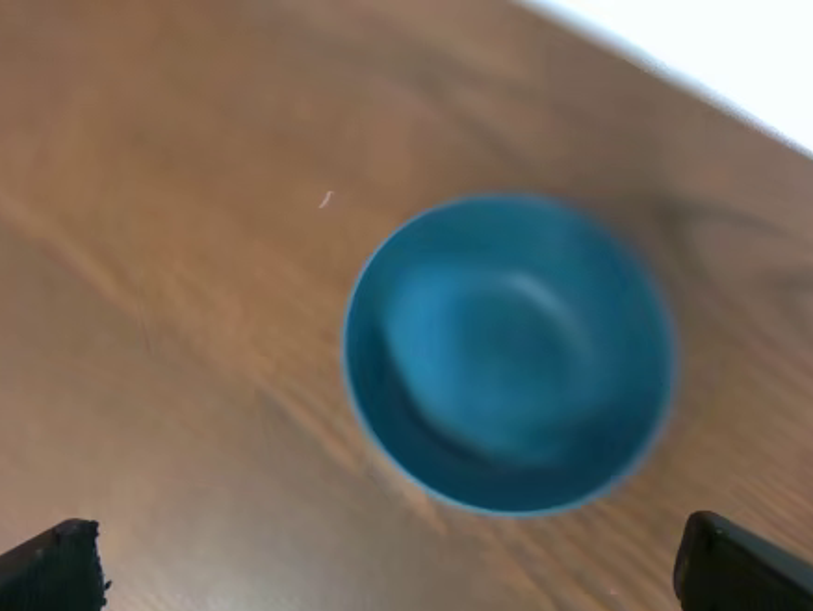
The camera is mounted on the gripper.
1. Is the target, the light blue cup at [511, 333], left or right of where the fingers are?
Right, as far as I can tell.
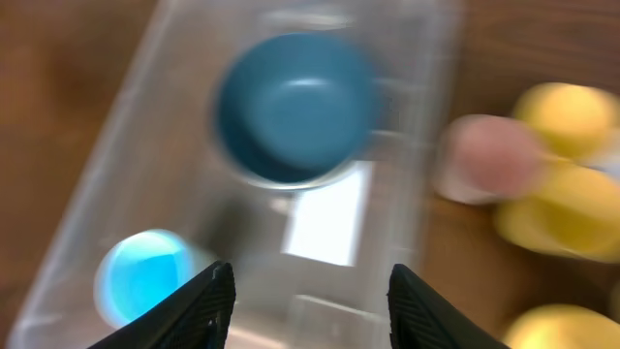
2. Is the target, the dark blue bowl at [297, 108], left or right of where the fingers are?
Left, as far as I can tell.
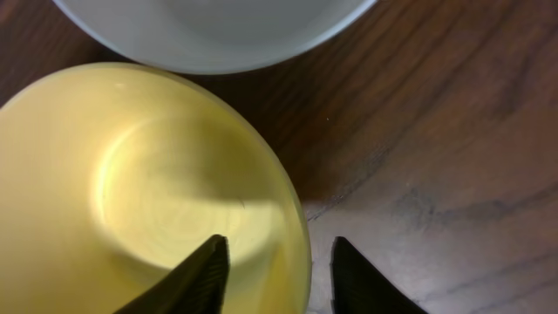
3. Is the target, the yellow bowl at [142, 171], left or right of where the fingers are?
Left, as far as I can tell.
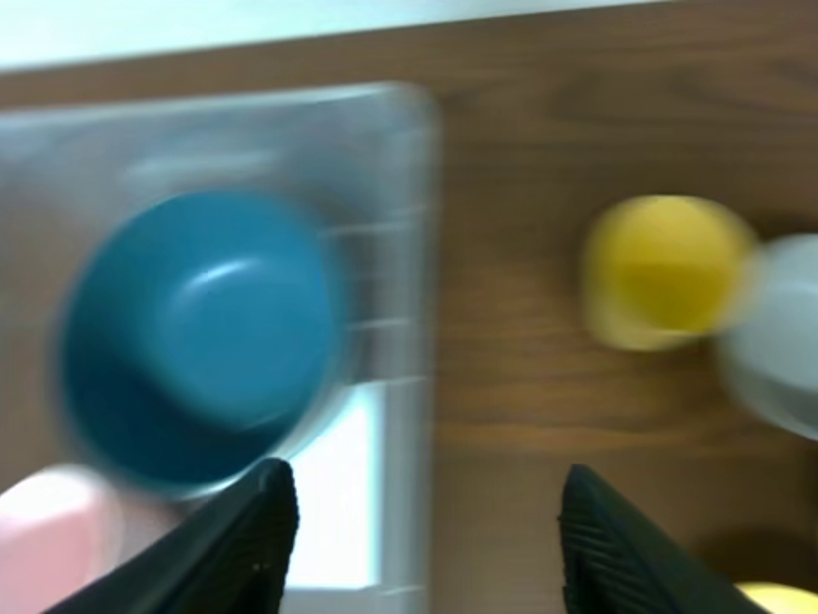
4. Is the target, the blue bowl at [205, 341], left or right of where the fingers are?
Left, as far as I can tell.
